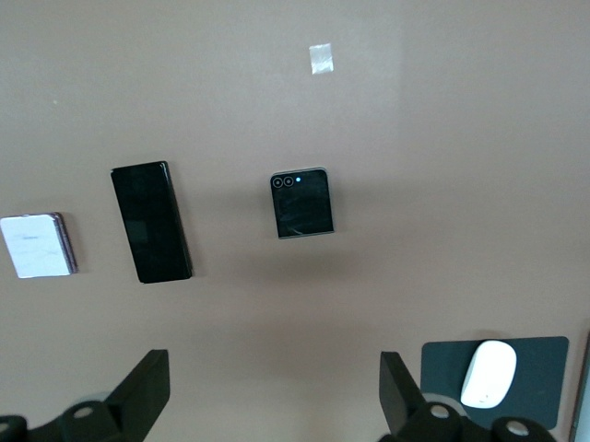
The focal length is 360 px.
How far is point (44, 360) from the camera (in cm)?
53.2
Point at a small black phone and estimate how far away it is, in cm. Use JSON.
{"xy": [144, 191], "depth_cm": 45.1}
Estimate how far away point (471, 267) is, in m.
0.47
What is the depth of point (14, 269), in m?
0.49
